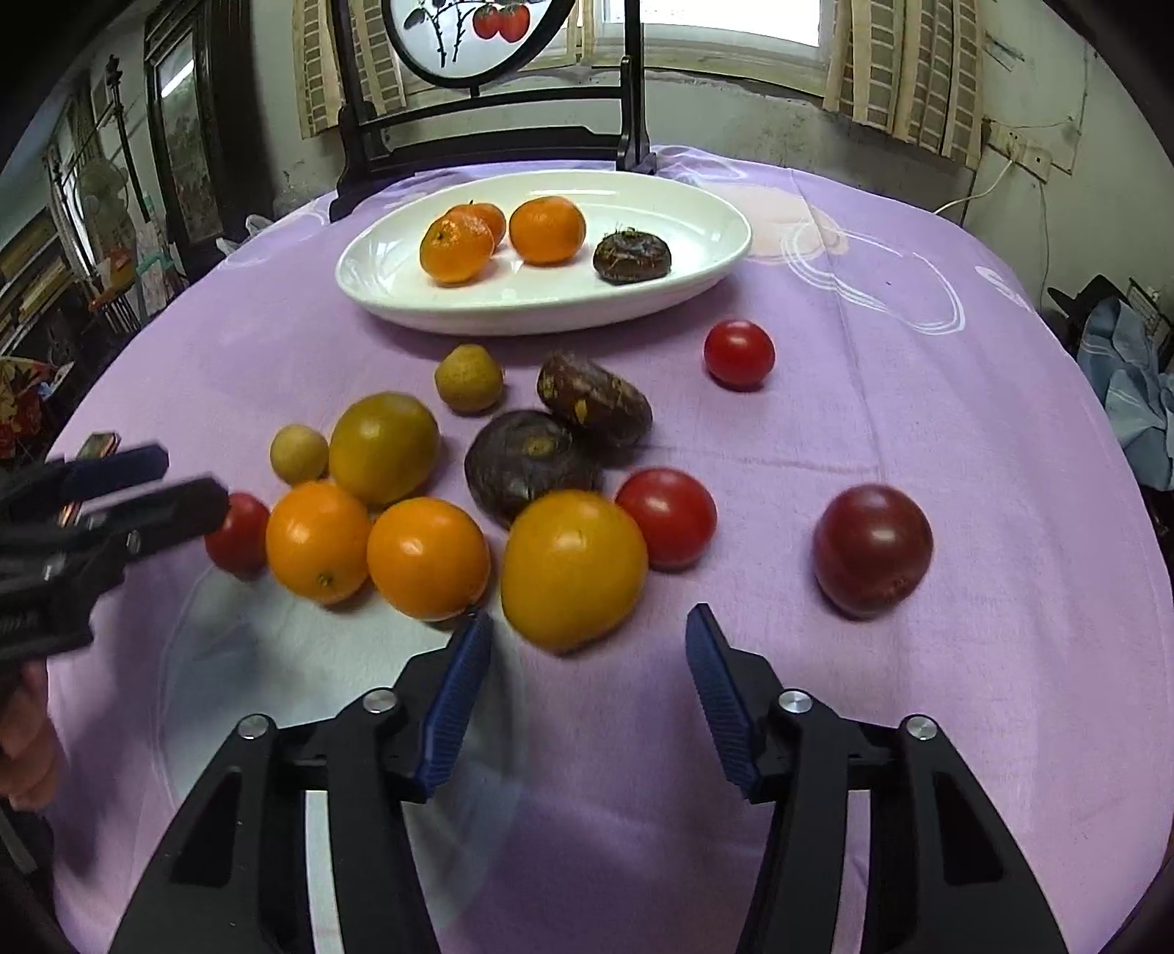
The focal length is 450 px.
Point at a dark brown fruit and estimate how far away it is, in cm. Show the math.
Pixel: (523, 455)
Opposite edges: (468, 484), (582, 438)
Span in the image = sqrt((582 - 468)**2 + (484 - 438)**2) = 123 px
True span ~ 3.9 cm
Distance from the camera = focal length * true span / span in the image = 450 * 3.9 / 123 = 14.3 cm
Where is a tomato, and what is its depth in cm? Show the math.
Pixel: (674, 511)
Opposite edges: (647, 469), (696, 559)
Span in the image = sqrt((696 - 647)**2 + (559 - 469)**2) = 102 px
True span ~ 3.0 cm
Distance from the camera = focal length * true span / span in the image = 450 * 3.0 / 102 = 13.2 cm
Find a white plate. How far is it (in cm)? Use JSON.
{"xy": [706, 233], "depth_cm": 25.1}
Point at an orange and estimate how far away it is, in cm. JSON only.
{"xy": [425, 548], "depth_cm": 10.9}
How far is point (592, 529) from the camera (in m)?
0.105
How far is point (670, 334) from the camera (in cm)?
20.6
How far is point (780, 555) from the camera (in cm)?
13.7
